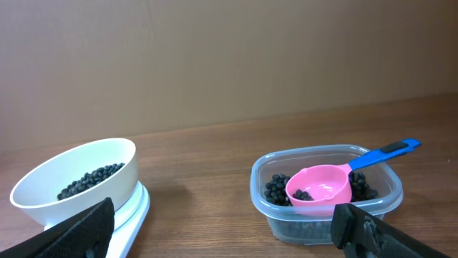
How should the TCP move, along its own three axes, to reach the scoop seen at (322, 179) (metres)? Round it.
The fingertips will meet the scoop seen at (322, 179) after a gripper-frame move of 0.12 m right, 0.11 m down and 0.16 m forward.
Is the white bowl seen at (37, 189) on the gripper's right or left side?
The side of the gripper that the white bowl seen at (37, 189) is on is the left.
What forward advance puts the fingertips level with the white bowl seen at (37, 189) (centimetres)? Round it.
The remaining forward travel before the fingers are even with the white bowl seen at (37, 189) is 20 cm.
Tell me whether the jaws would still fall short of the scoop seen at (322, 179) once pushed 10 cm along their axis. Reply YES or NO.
YES
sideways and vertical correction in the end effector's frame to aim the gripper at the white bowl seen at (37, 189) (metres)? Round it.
In the end effector's frame, pointing the fingers straight at the white bowl seen at (37, 189) calls for a shift of 0.29 m left and 0.16 m down.
